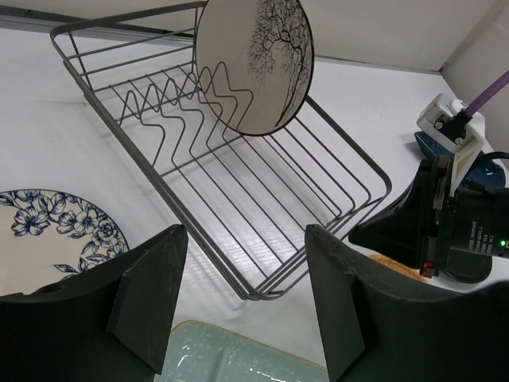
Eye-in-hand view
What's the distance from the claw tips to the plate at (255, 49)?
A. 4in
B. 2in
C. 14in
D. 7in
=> C
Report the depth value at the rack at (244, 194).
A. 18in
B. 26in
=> A
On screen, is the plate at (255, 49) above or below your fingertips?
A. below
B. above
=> B
